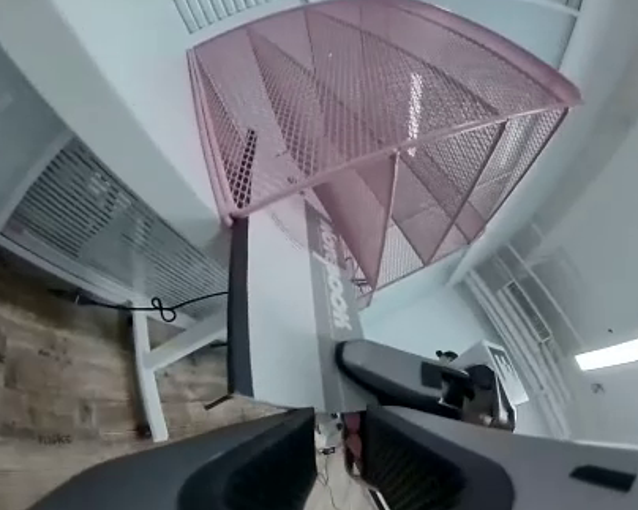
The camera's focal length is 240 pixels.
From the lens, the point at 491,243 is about 2464 millimetres away.
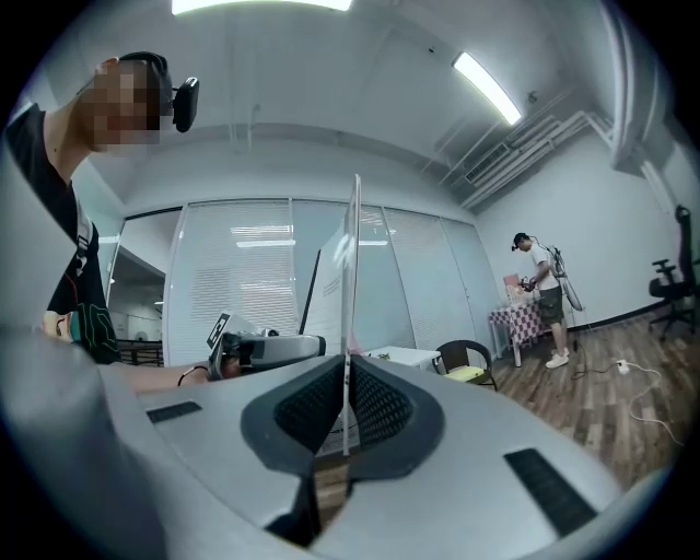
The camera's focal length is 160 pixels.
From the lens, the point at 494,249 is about 2412 millimetres away.
